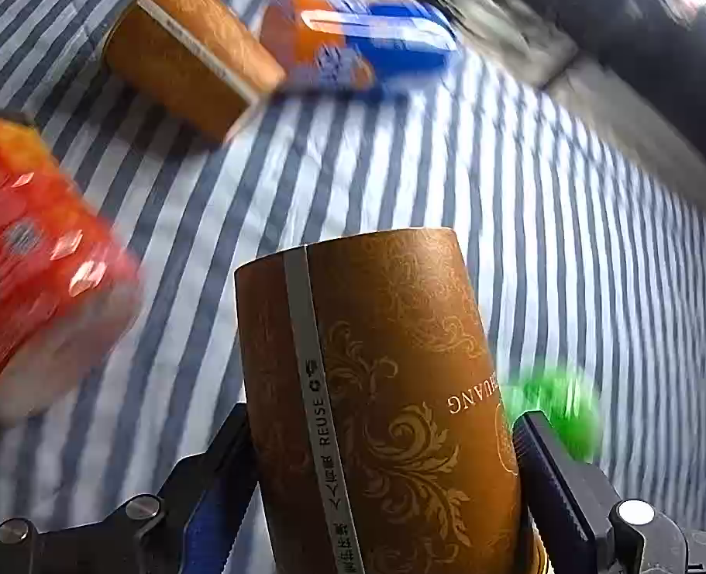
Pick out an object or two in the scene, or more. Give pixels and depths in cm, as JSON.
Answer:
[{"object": "blue-orange packet", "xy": [357, 50], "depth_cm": 25.9}, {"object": "orange cup", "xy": [8, 255], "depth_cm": 12.1}, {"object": "brown paper cup", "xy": [388, 426], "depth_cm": 8.2}]

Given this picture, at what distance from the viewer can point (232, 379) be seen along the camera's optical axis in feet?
0.732

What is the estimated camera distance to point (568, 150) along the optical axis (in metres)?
0.422

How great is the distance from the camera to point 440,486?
0.080 m

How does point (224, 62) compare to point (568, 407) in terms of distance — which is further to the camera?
point (568, 407)

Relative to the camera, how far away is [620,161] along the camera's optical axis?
46.5 cm

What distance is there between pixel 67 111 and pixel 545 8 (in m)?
0.469

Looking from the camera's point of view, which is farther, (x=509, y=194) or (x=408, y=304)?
(x=509, y=194)

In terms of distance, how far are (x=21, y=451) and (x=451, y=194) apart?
30.6cm

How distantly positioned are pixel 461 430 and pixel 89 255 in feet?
0.437

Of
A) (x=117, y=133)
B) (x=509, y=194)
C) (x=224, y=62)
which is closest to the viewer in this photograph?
(x=224, y=62)

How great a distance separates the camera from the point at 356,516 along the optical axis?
81mm

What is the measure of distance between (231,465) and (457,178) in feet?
0.954

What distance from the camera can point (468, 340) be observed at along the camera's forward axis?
0.300ft

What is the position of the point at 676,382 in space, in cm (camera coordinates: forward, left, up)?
(38.8, -31.9, -9.5)

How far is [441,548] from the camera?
3.07 inches

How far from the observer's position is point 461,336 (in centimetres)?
9.0

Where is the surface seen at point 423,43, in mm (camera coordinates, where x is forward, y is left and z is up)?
(281, -44, 160)
